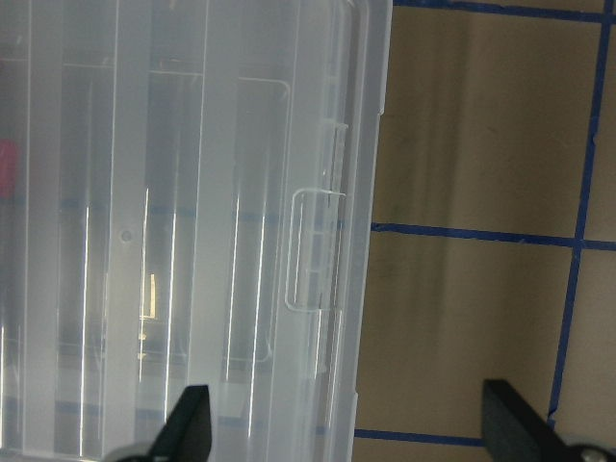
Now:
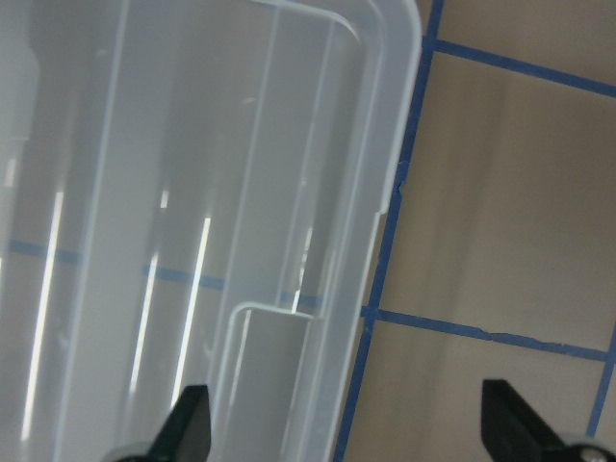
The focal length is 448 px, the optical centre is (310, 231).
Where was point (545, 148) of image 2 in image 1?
out of view
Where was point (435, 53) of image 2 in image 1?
[612, 26]
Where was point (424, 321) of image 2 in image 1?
out of view
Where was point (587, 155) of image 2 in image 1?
out of view
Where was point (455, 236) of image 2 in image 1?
out of view
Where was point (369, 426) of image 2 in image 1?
[583, 337]
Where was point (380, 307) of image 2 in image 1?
[585, 238]
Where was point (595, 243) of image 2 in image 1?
out of view
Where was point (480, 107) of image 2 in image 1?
out of view
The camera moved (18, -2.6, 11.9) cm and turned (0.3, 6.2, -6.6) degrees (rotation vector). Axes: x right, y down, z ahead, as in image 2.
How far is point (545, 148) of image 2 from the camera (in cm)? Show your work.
In image 1: out of view, so can't triangulate
Depth by eye ≈ 39.4 cm
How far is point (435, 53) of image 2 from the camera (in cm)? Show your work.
In image 1: (612, 26)
Lens distortion: small
Corrected for the turn = (612, 26) rotated by (-0.3, -6.2, 6.6) degrees = (565, 73)
Shift in x = 565 − 435 = 130 px
Pixels from centre = 565 − 310 = 255 px
Depth = (focal length × move right − pixels from centre × move ahead) ÷ shift = (448 × 18 − 255 × 11.9) ÷ 130 = (8064 − 3034.5) ÷ 130 = 5029.5 ÷ 130 = 38.7 cm
